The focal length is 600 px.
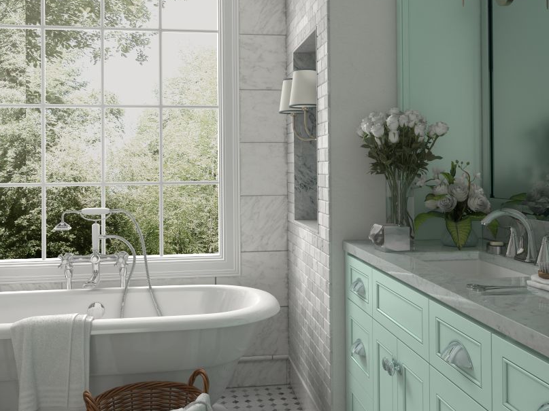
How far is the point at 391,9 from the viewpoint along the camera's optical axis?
117 inches

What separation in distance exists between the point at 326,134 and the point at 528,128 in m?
0.94

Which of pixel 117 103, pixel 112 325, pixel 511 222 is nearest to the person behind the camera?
pixel 511 222

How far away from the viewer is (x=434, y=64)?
2.97 metres

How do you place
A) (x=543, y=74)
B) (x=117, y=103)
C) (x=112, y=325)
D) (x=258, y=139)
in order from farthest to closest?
(x=117, y=103)
(x=258, y=139)
(x=112, y=325)
(x=543, y=74)

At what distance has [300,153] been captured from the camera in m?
3.90

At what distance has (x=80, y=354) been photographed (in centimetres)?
292

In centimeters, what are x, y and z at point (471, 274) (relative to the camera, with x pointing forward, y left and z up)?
(264, -85, -30)

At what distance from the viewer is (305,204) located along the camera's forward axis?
3925mm

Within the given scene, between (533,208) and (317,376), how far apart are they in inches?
58.0

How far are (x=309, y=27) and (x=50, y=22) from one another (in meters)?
6.61

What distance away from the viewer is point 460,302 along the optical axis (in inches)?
68.5

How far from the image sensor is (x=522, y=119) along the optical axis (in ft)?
8.78

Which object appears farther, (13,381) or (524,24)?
(13,381)

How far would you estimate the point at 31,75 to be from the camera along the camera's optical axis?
342 inches

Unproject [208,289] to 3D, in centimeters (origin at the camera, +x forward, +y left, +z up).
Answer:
(385, 42, -52)

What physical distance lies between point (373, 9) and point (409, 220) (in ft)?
3.54

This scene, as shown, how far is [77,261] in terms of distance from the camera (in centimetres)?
384

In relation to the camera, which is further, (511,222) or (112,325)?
(112,325)

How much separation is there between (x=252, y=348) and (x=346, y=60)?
2.18 metres

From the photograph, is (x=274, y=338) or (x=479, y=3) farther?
(x=274, y=338)

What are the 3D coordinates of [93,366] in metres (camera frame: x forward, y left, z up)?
(3.06, 0.90, -0.80)

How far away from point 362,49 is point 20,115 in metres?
7.10
